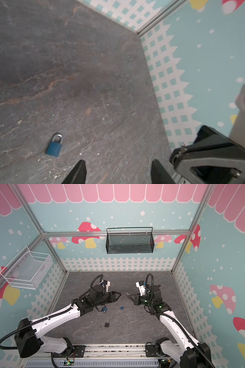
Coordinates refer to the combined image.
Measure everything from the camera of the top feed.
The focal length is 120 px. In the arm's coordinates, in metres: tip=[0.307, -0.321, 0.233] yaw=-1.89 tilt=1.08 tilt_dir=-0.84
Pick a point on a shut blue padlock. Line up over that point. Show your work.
Shut blue padlock: at (54, 147)
Going straight down, the gripper lands at: (40, 160)
Gap right in the picture ≈ 0.019 m
Gap up in the picture ≈ 0.023 m
Picture right, in the arm's axes = (cos(yaw), sin(yaw)) = (cos(-1.89), sin(-1.89)) = (-0.314, -0.949)
Picture up, in the arm's axes = (-sin(yaw), cos(yaw)) = (0.949, -0.314)
Move = gap right × picture right + gap up × picture up = 0.019 × (-0.314, -0.949) + 0.023 × (0.949, -0.314) = (0.016, -0.025) m
New position = tip + move = (0.307, -0.321) + (0.016, -0.025) = (0.323, -0.346) m
Length of the move = √(0.016² + (-0.025)²) = 0.030 m
Already lined up (within 0.02 m)? 0.030 ≥ 0.02, so no
